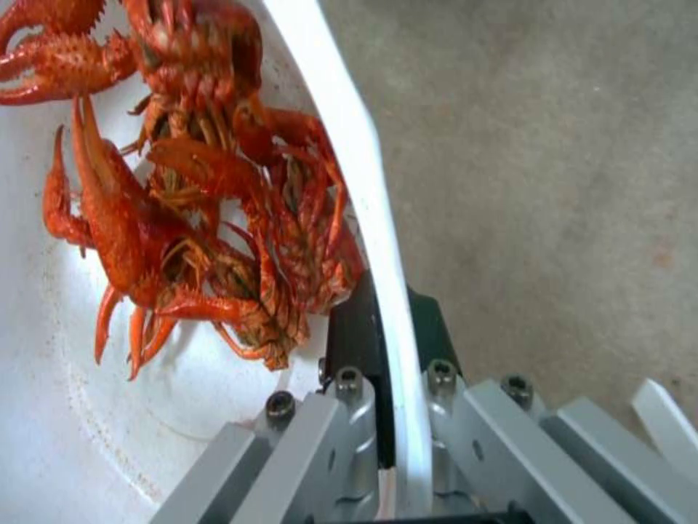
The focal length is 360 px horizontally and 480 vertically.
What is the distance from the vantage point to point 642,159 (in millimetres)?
590

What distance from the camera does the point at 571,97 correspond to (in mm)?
605

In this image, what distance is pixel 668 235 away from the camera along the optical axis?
1.942 ft

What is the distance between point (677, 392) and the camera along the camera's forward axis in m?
0.608

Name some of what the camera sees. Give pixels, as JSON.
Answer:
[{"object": "shrimp", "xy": [203, 211]}]

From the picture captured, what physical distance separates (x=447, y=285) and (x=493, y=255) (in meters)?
0.092

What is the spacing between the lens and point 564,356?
0.644 m

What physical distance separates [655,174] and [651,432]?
0.316 m

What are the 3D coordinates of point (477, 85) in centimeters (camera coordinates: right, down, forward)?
(23.2, -24.0, 64.0)

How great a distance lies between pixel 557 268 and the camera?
635mm

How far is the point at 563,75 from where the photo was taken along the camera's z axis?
60.4 centimetres

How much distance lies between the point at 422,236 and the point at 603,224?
30.8 cm

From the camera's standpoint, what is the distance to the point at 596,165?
60.6 cm

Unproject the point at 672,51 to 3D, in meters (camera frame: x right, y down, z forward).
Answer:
(0.514, -0.252, 0.563)

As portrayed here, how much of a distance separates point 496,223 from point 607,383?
0.288m
